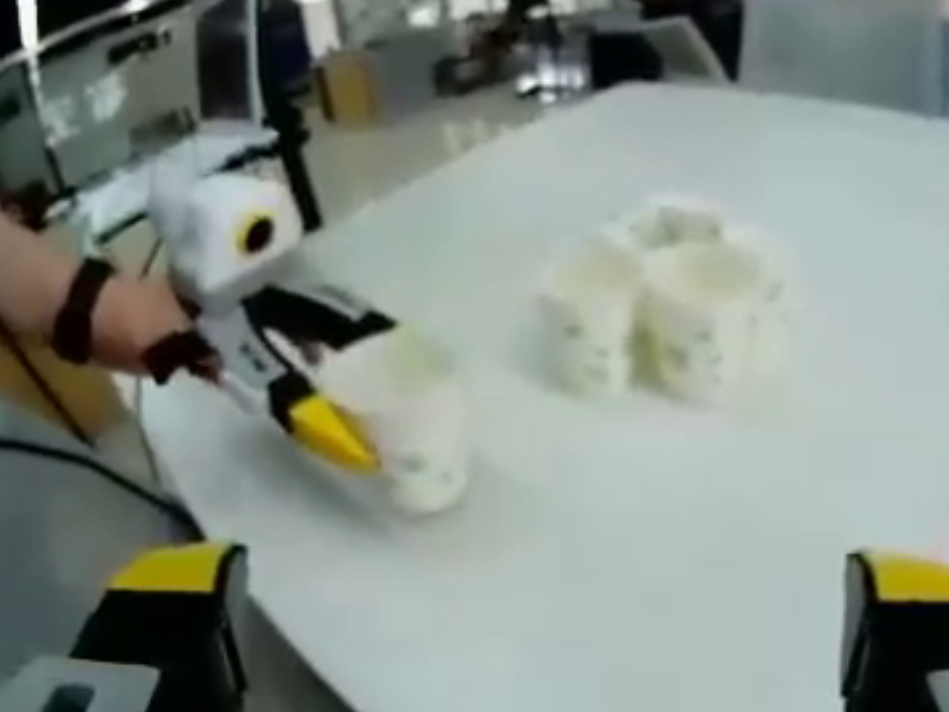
Query: What is the longest dimension of the white paper cup at column 396, row 386?
Result: 0.102 m
Query: Give the depth of the white paper cup at column 396, row 386 relative to the camera.
Result: 0.276 m
Query: Would the white paper cup at column 396, row 386 go between two walls 0.04 m apart?
Result: no
